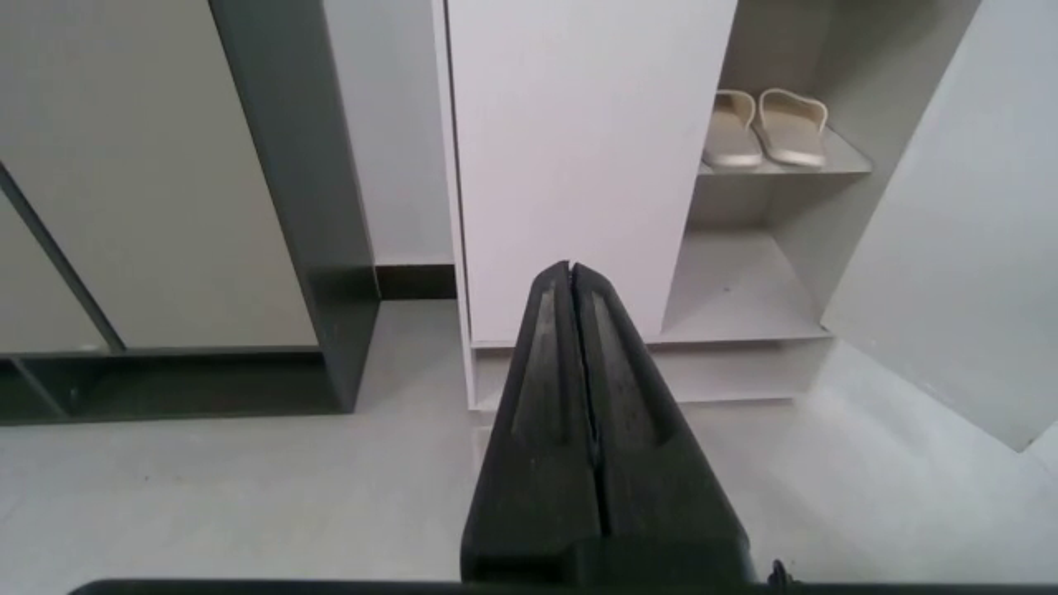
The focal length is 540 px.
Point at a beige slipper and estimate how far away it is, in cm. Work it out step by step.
Location: (791, 114)
Endpoints: (754, 123), (821, 130)
Size in pixels = √((821 - 754)² + (130 - 123)²) = 67 px
Real size ≈ 7.3 cm
Depth = focal length × real size / size in pixels = 540 × 7.3 / 67 = 58.8 cm
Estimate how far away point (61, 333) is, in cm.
56.1
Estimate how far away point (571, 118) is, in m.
0.452
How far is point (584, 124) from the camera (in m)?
0.456
